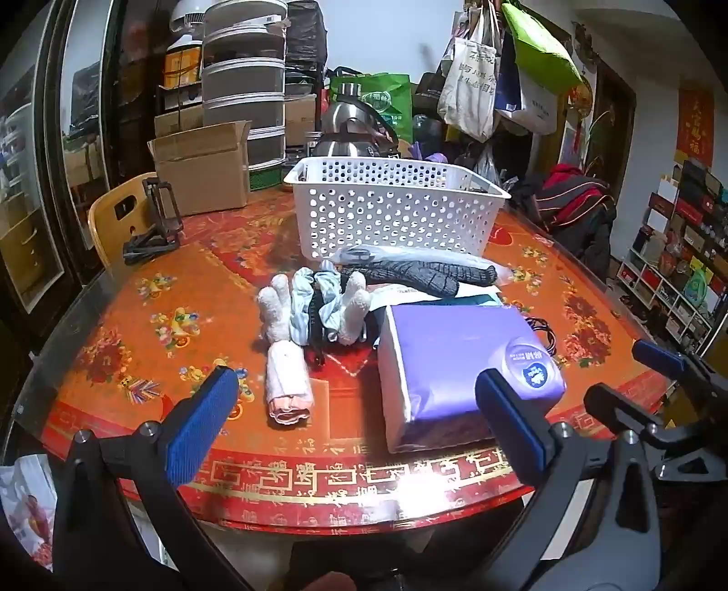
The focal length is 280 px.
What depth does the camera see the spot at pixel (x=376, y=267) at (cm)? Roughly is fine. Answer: Close to 29 centimetres.
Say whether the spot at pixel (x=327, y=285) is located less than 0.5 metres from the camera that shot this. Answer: Yes
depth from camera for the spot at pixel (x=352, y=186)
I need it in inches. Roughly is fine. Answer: Around 12 inches.
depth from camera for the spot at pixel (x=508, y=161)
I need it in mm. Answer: It's 994 millimetres away.
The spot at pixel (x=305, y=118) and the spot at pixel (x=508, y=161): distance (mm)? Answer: They're about 886 millimetres apart.
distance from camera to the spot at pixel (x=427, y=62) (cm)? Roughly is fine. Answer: 121 centimetres.
